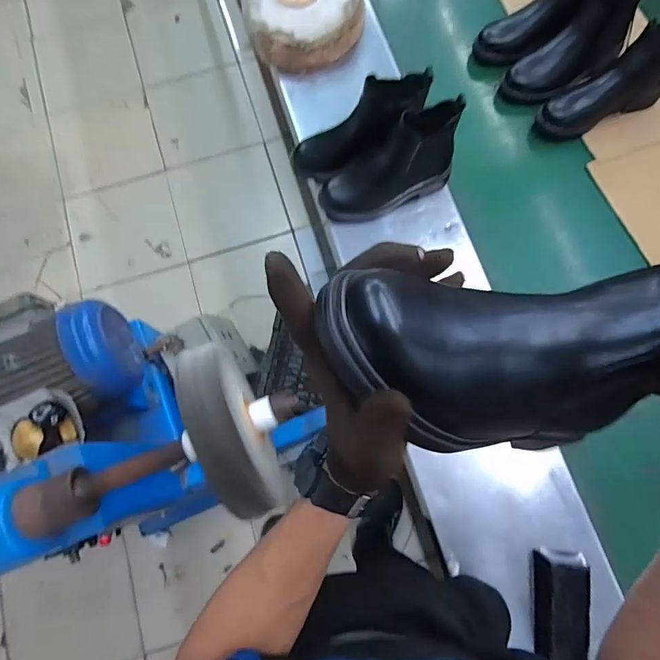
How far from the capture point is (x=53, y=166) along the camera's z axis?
1669 mm

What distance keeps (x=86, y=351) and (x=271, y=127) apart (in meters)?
1.215

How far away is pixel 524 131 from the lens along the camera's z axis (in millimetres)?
843

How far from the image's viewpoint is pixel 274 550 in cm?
31.8

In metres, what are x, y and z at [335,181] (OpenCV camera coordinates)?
(0.010, -0.252, 0.742)

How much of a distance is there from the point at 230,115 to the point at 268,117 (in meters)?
0.152

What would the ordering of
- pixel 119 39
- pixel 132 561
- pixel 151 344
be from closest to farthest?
pixel 151 344 < pixel 132 561 < pixel 119 39

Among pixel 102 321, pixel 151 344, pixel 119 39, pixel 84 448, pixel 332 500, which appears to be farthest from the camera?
pixel 119 39

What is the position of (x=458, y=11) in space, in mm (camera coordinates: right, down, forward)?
(274, -670, 924)

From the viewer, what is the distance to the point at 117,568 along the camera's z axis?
147.2 cm

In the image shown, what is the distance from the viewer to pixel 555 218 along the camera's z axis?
33.34 inches

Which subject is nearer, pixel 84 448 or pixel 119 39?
pixel 84 448

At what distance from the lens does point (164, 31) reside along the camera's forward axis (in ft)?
5.806

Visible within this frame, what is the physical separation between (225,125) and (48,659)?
191.4cm

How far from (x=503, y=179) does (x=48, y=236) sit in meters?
1.580

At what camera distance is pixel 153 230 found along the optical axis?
1.627 m

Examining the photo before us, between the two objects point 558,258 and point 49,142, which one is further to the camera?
point 49,142

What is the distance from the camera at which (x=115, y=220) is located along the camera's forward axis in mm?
1650

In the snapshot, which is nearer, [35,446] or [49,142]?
[35,446]

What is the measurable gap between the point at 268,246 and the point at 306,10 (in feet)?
2.646

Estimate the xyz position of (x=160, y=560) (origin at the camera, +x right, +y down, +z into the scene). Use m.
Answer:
(-0.536, 0.729, 1.331)

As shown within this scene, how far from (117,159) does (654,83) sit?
5.439ft

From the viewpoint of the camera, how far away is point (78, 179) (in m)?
1.654
